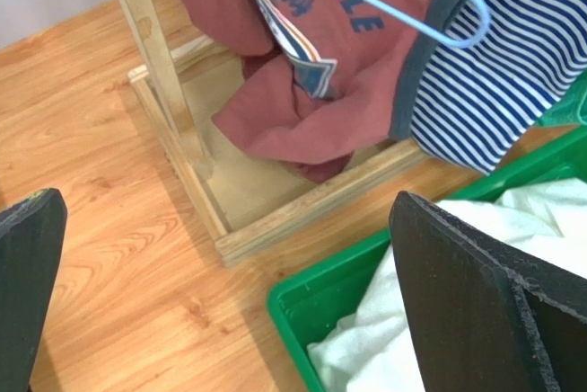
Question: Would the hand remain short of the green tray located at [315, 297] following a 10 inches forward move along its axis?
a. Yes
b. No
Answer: b

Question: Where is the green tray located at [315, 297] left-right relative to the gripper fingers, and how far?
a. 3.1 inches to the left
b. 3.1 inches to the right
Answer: b

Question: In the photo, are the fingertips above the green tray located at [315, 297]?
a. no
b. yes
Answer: b

